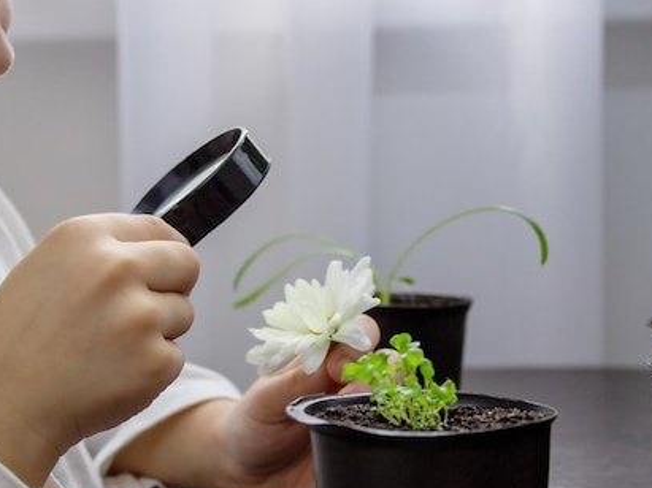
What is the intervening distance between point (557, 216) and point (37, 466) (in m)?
0.82

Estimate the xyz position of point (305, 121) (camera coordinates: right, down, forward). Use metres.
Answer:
(-0.02, -0.13, 1.18)

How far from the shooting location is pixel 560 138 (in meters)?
1.17

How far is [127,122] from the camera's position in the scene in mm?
1201

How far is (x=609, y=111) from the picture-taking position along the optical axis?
1.25m

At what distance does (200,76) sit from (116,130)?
16cm

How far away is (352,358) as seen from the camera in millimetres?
530

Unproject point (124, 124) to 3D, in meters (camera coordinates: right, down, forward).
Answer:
(-0.21, -0.12, 1.20)

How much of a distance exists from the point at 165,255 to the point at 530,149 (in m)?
0.78

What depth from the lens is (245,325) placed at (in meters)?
1.22

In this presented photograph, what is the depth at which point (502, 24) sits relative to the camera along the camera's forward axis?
1210 mm

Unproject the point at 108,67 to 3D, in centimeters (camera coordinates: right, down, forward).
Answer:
(-25, -20, 132)

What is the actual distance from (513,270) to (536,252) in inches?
1.2

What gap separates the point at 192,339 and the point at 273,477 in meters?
0.63

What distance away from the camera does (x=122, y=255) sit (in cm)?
44

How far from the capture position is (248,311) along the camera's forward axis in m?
1.23

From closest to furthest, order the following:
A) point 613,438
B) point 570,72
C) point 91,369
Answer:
point 91,369
point 613,438
point 570,72

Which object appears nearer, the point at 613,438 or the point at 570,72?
the point at 613,438

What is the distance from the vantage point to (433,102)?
4.10 feet

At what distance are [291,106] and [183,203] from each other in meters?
0.72

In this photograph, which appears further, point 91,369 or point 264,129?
point 264,129

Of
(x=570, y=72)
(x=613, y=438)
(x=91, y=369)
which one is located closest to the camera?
(x=91, y=369)
